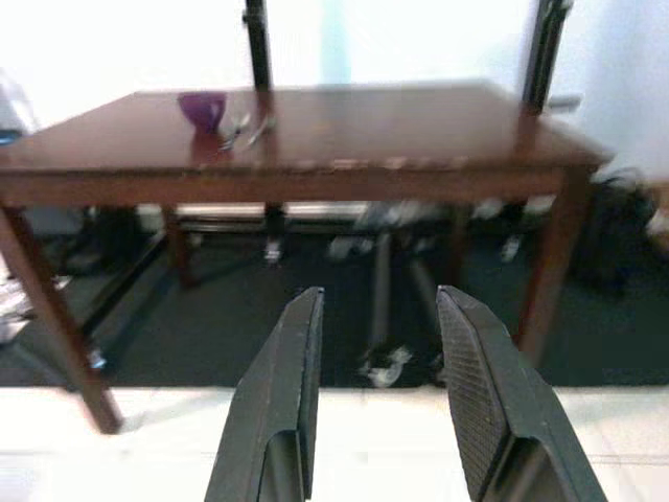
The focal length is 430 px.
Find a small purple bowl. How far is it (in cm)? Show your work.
Pixel: (203, 109)
Endpoints: (183, 112), (224, 112)
Apparent span = 224 - 183 = 41 px
True span ≈ 7.3 cm
Depth = focal length * true span / apparent span = 430 * 7.3 / 41 = 76.6 cm
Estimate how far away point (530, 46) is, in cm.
138.2
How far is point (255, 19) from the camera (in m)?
1.217
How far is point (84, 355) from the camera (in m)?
0.873
